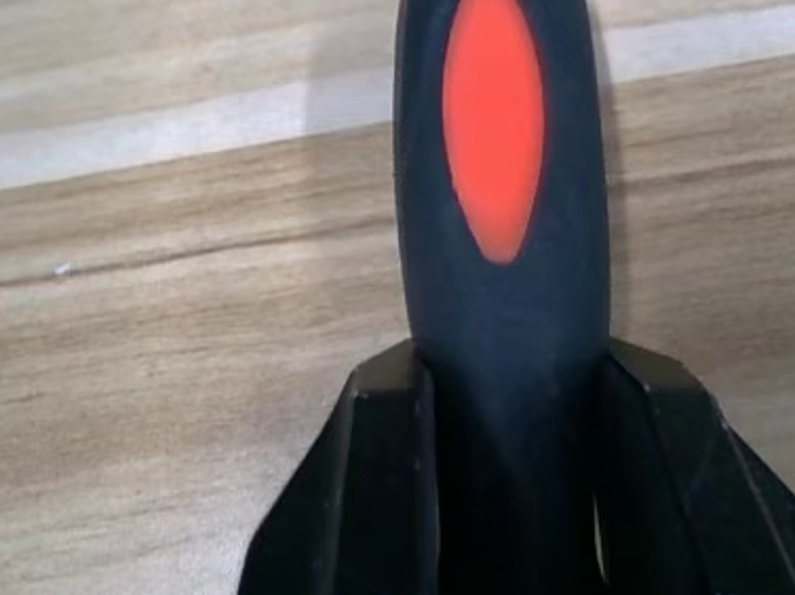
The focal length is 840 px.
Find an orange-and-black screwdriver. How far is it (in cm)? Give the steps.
Location: (505, 321)
Endpoints: (408, 315), (610, 303)
Size in pixels = √((610 − 408)² + (315 − 303)²) = 202 px
Physical size ≈ 2.3 cm
Distance = focal length × physical size ÷ size in pixels = 840 × 2.3 ÷ 202 = 9.6 cm
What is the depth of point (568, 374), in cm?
9.0
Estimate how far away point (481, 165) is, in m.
0.095
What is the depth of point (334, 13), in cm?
13.8
